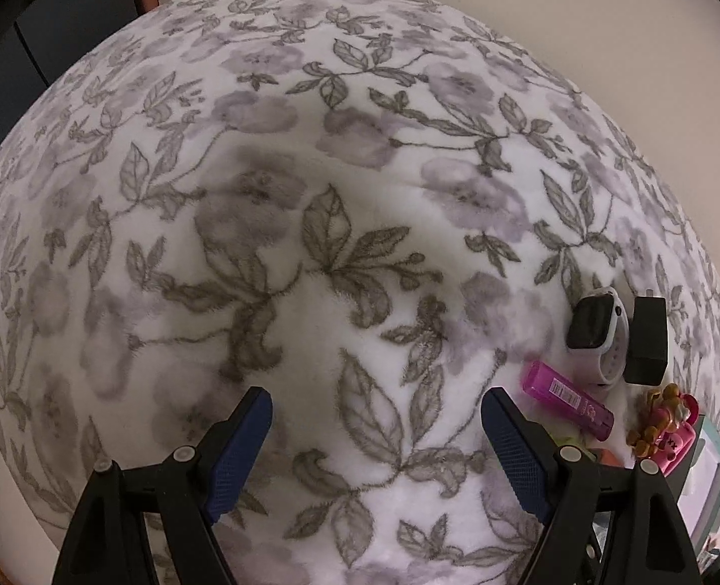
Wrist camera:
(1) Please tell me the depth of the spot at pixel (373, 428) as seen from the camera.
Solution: approx. 13.4 cm
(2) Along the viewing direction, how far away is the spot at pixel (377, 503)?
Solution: approx. 12.3 cm
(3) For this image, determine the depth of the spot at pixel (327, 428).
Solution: approx. 13.2 cm
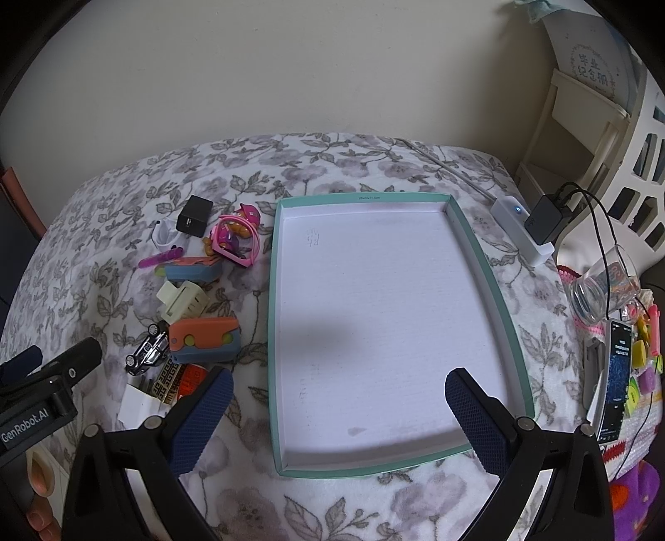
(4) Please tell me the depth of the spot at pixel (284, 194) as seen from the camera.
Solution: approx. 34.8 cm
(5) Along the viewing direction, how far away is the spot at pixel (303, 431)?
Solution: approx. 19.4 cm
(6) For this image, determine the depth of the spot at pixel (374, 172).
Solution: approx. 37.5 cm
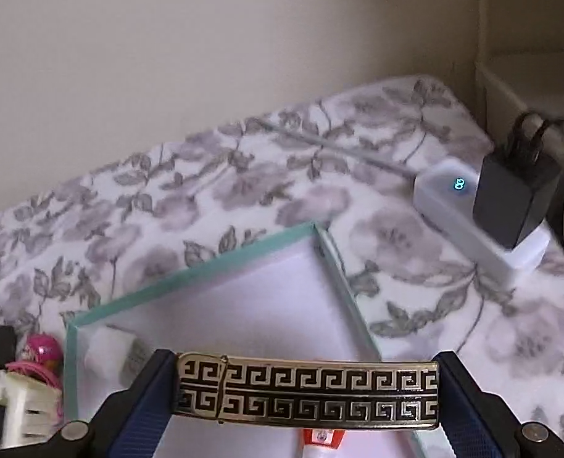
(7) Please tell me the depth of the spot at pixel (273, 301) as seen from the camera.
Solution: approx. 28.4 cm
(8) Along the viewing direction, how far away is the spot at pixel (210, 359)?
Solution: approx. 10.5 cm
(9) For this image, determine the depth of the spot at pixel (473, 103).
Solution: approx. 49.2 cm
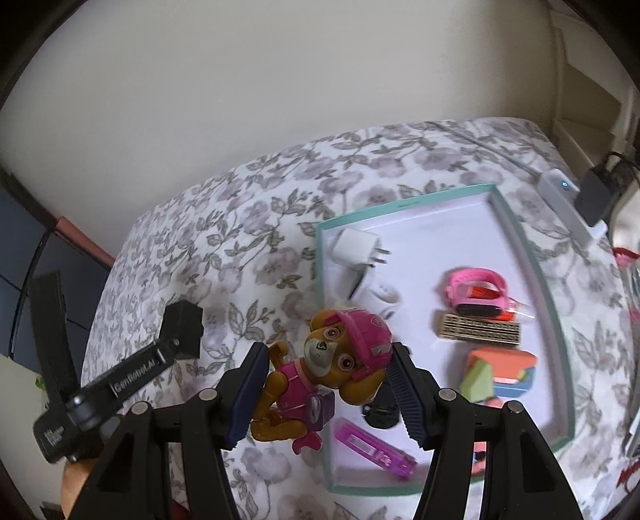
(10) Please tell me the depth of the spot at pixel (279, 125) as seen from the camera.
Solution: approx. 44.4 cm
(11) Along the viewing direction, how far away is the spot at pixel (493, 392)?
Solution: approx. 14.8 cm
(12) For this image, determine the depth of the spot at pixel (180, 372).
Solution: approx. 31.5 cm
